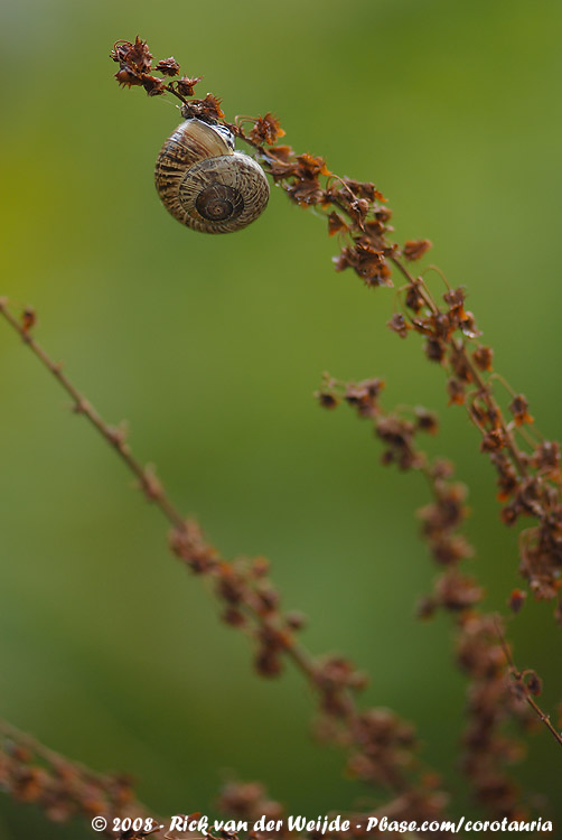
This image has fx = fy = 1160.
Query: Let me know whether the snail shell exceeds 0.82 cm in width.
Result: yes
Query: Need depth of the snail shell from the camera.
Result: about 19.6 cm
